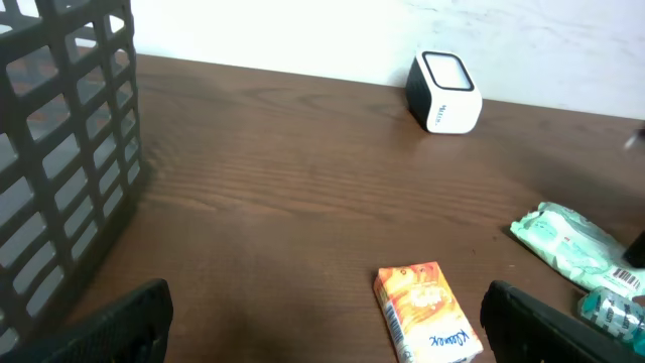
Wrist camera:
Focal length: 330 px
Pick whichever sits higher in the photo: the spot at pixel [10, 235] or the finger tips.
the spot at pixel [10, 235]
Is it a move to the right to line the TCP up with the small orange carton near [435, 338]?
yep
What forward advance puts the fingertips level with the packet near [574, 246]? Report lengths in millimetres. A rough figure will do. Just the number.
192
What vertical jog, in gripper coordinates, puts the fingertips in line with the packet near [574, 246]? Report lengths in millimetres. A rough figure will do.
down: 128
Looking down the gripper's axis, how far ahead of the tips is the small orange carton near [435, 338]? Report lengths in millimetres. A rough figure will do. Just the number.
85
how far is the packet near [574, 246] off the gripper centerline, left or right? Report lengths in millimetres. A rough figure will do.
right: 250
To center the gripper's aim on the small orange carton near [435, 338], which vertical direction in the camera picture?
down
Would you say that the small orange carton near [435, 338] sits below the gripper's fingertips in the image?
yep
